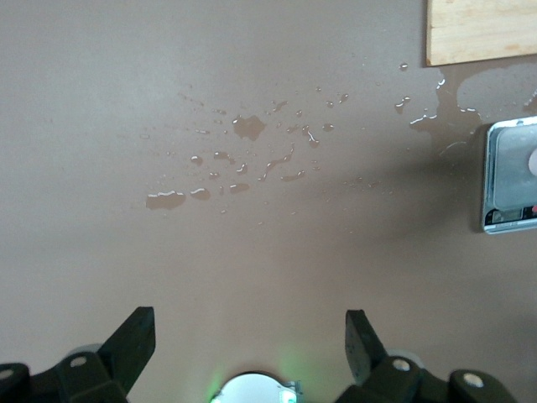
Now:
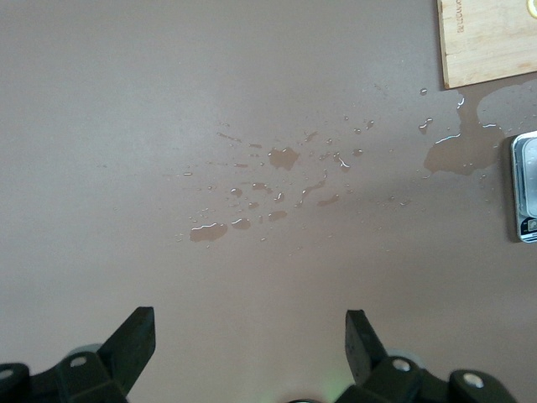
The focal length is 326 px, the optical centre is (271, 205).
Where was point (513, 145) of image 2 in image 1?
[489, 133]
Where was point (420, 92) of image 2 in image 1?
[400, 67]
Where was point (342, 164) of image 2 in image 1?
[311, 138]
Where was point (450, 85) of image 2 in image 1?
[432, 62]
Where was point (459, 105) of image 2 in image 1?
[439, 85]
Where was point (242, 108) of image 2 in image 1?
[207, 68]
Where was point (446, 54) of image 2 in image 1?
[432, 26]
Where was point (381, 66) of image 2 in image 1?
[361, 34]
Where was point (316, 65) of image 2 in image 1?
[291, 26]
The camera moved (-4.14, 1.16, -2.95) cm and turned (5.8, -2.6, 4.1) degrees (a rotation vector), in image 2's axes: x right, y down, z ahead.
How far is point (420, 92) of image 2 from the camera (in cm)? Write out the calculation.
In image 1: (400, 67)
Lens distortion: small
Without the rotation = (400, 67) rotated by (-5.8, 2.6, -4.1) degrees = (403, 93)
Shift in x = 403 - 420 = -17 px
Pixels from centre = 403 - 271 = 132 px
Depth = (focal length * move right - pixels from centre * move ahead) / shift = (326 * (-4.14) - 132 * (-2.95)) / (-17) = (-1349.64 - (-389.4)) / (-17) = -960.24 / (-17) = 56.5 cm
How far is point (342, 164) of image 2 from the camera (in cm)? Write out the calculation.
In image 1: (311, 138)
Lens distortion: small
Without the rotation = (311, 138) rotated by (-5.8, 2.6, -4.1) degrees = (322, 168)
Shift in x = 322 - 342 = -20 px
Pixels from centre = 322 - 271 = 51 px
Depth = (focal length * move right - pixels from centre * move ahead) / shift = (326 * (-4.14) - 51 * (-2.95)) / (-20) = (-1349.64 - (-150.45)) / (-20) = -1199.19 / (-20) = 60.0 cm
